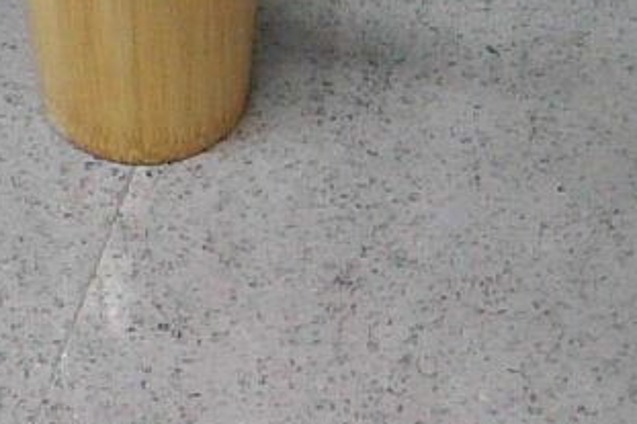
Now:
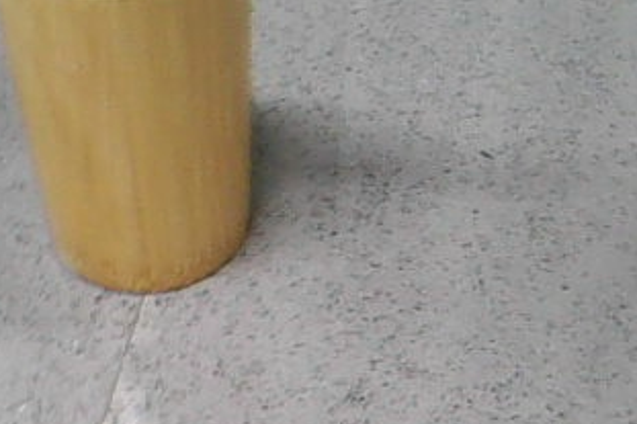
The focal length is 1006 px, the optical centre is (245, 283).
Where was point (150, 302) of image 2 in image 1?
[141, 172]
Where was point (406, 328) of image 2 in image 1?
[399, 218]
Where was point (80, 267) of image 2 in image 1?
[72, 131]
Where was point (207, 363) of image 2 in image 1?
[197, 237]
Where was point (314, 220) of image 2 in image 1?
[313, 103]
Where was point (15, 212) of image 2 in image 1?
[6, 70]
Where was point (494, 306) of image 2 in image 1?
[488, 201]
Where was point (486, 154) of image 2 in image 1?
[492, 50]
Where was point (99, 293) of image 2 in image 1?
[89, 160]
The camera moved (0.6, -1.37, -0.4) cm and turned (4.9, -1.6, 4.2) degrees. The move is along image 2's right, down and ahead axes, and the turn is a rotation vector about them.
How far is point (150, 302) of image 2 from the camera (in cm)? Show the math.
In image 1: (141, 172)
Lens distortion: small
With the camera's turn undone = (141, 172) rotated by (-4.9, 1.6, -4.2) degrees = (165, 265)
Disparity in y = 265 - 302 = -37 px
Pixels from centre = 265 - 283 = -18 px
Depth = (focal length · move down - pixels from centre · move ahead) / disparity = (1006 · (-1.37) - (-18) · (-0.4)) / (-37) = (-1378.22 - 7.2) / (-37) = -1385.42 / (-37) = 37.4 cm
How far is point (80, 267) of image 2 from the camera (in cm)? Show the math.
In image 1: (72, 131)
Lens distortion: small
With the camera's turn undone = (72, 131) rotated by (-4.9, 1.6, -4.2) degrees = (95, 230)
Disparity in y = 230 - 267 = -37 px
Pixels from centre = 230 - 283 = -53 px
Depth = (focal length · move down - pixels from centre · move ahead) / disparity = (1006 · (-1.37) - (-53) · (-0.4)) / (-37) = (-1378.22 - 21.2) / (-37) = -1399.42 / (-37) = 37.8 cm
